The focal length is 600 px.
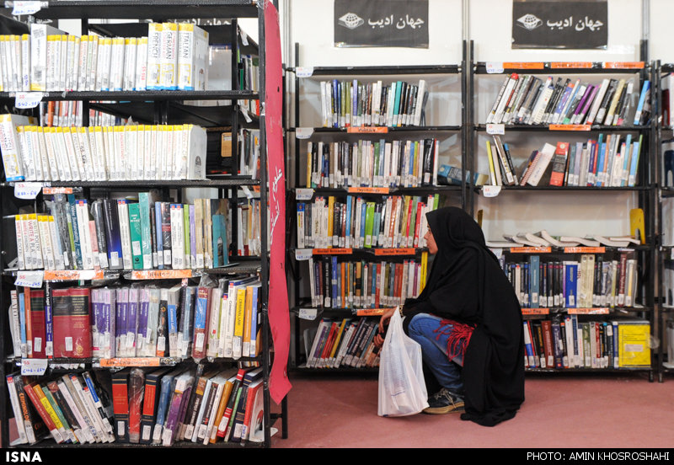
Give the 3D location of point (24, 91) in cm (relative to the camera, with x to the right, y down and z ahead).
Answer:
(-143, -64, 274)

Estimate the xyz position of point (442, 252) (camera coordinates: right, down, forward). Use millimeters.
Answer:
(639, 120, 3623)

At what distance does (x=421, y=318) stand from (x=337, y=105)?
1588 millimetres

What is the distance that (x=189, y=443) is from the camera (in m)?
2.84

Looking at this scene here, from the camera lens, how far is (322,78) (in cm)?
450

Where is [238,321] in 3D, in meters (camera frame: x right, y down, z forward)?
(-0.46, 0.41, 2.79)

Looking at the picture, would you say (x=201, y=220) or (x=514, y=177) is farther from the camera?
(x=514, y=177)

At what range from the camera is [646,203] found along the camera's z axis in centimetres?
436

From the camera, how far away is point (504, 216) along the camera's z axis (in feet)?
14.7

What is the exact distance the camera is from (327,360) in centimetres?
421

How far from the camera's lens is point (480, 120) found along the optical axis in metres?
4.45

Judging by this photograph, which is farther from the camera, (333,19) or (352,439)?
(333,19)

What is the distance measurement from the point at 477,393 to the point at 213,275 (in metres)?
1.58

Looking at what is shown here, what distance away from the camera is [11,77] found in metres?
2.76

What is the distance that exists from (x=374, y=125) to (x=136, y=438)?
2476 millimetres

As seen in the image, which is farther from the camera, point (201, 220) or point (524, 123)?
point (524, 123)

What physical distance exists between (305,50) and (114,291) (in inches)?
97.7

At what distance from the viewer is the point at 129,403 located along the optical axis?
2.85 m

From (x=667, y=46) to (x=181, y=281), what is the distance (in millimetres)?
3828

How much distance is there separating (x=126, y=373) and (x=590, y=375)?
10.3ft

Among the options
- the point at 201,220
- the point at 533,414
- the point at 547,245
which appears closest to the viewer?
the point at 201,220

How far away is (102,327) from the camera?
111 inches

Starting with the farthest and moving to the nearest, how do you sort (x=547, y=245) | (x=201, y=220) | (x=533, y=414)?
(x=547, y=245) > (x=533, y=414) > (x=201, y=220)
